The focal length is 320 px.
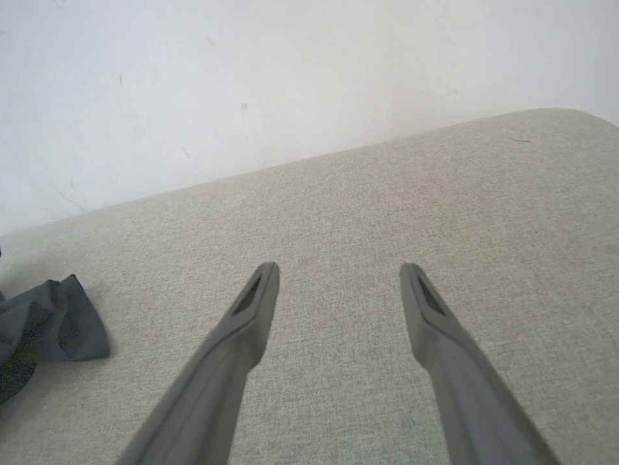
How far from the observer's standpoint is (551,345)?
0.524ft

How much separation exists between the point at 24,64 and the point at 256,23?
332mm

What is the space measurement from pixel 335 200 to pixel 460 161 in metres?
0.133

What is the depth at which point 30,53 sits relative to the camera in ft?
1.461

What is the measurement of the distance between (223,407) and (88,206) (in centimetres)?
69.7

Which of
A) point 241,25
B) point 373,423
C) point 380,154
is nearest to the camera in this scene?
point 373,423

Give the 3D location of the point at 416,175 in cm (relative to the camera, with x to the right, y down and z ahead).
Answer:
(10.5, -5.6, 30.7)

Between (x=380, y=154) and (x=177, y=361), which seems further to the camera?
(x=380, y=154)

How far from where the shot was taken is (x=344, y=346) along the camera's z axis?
0.631 ft

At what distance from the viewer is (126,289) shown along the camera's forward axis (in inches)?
11.27

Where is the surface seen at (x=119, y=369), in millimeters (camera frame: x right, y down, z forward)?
(-129, 93, 226)

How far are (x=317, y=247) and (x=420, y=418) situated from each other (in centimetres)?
14.4

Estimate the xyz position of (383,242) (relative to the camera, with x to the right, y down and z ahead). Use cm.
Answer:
(5.8, 0.8, 24.6)

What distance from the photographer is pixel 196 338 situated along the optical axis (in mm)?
226

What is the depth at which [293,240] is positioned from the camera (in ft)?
0.906

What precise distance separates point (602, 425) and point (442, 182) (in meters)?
0.208

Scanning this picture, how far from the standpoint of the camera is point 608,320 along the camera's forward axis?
16.1 centimetres

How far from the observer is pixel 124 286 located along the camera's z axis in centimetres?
29.1

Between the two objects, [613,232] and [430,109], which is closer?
[613,232]

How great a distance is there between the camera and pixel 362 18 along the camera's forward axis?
1.319 ft

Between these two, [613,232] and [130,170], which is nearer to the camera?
[613,232]

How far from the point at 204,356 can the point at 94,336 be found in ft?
0.733

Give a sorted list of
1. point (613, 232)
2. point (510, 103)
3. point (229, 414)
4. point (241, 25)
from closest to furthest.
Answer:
point (229, 414) → point (613, 232) → point (241, 25) → point (510, 103)
